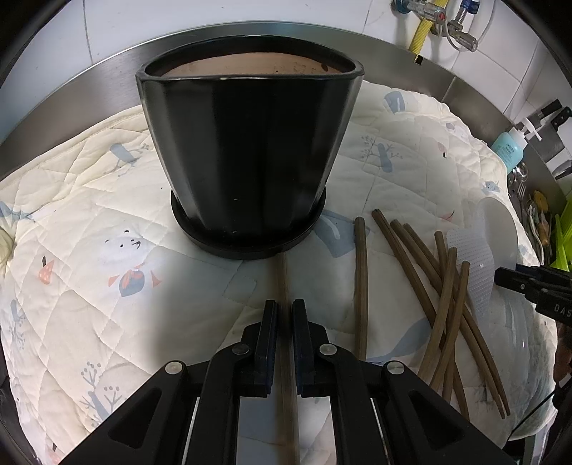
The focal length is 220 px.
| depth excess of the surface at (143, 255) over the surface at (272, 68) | 1 inch. |
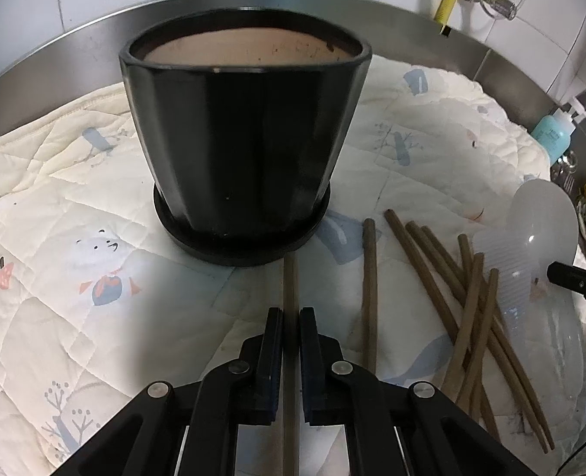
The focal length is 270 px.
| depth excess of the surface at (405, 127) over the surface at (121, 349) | 5 inches. |
